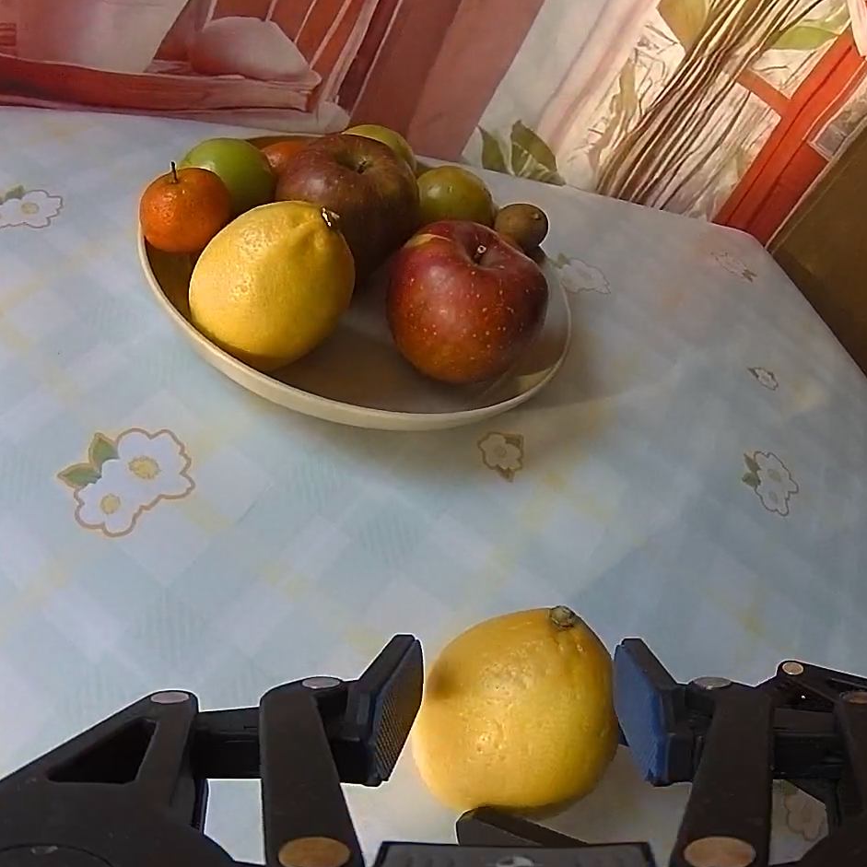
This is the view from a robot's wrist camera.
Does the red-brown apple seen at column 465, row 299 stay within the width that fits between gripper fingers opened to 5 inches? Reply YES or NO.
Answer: YES
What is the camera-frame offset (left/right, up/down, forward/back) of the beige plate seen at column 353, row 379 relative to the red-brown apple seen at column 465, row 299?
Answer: left by 1.7 inches, down by 1.0 inches, forward by 0.7 inches
